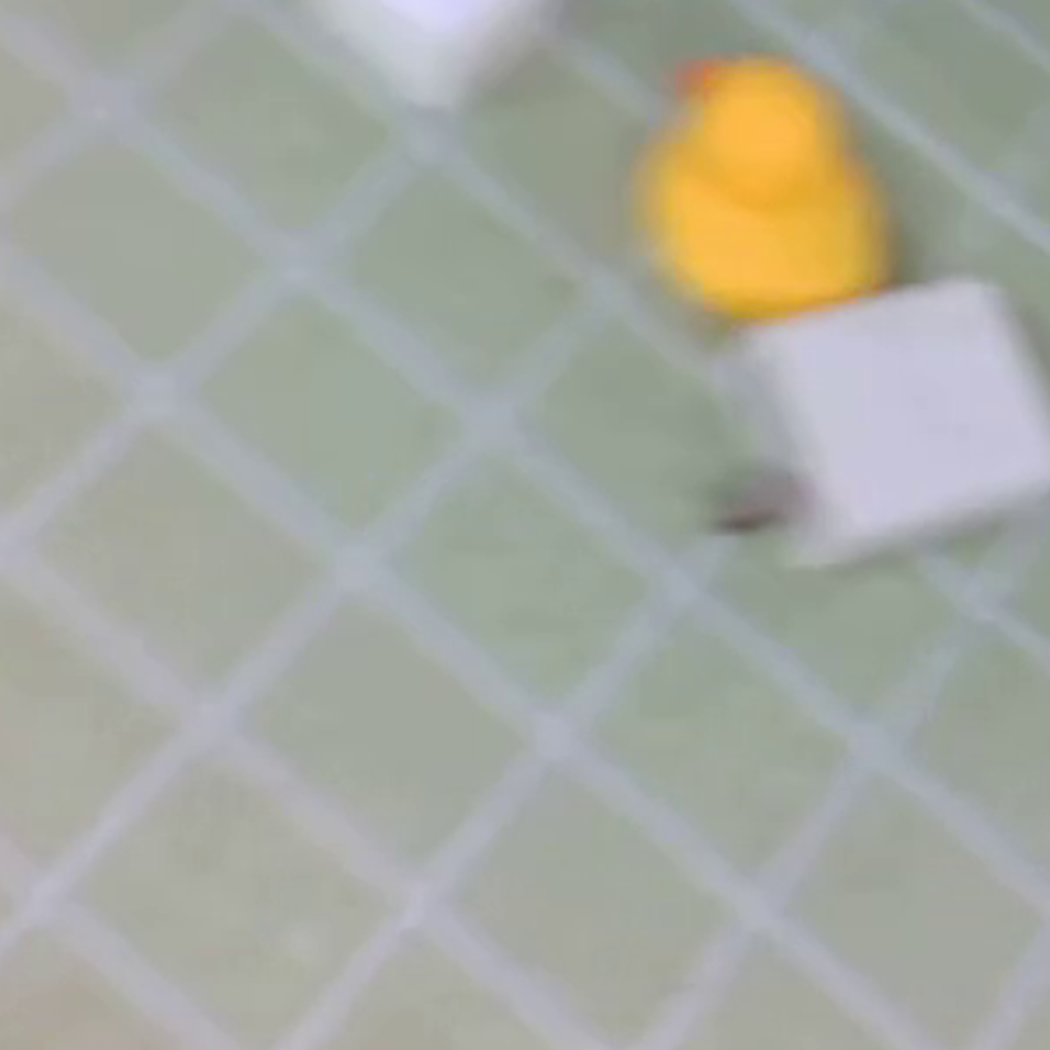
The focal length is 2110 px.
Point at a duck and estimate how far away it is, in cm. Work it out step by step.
Pixel: (754, 190)
Edge pixels: (718, 61), (791, 317)
Size in the image = √((791 − 718)² + (317 − 61)²) = 266 px
Physical size ≈ 5.4 cm
Depth = focal length × physical size ÷ size in the image = 2110 × 5.4 ÷ 266 = 42.8 cm
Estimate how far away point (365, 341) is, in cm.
42.1
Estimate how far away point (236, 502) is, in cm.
40.1
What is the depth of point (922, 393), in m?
0.41
